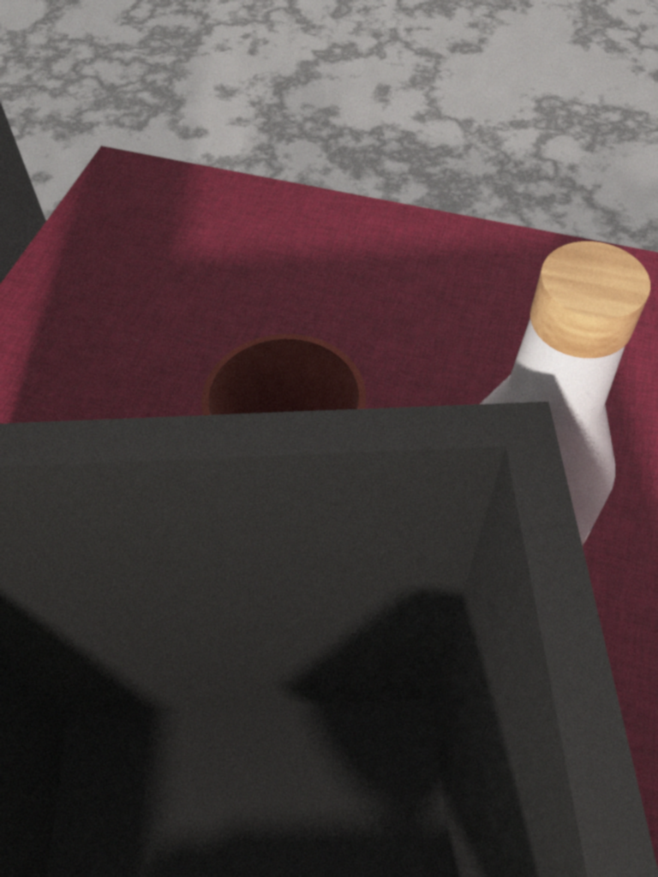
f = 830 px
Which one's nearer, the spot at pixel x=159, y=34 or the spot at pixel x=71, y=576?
the spot at pixel x=71, y=576

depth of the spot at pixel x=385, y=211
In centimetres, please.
roughly 59.2 cm

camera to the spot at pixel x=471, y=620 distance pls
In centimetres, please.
roughly 27.8 cm

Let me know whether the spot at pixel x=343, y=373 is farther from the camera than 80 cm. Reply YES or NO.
NO

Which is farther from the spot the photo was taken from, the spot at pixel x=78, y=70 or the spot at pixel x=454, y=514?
the spot at pixel x=78, y=70

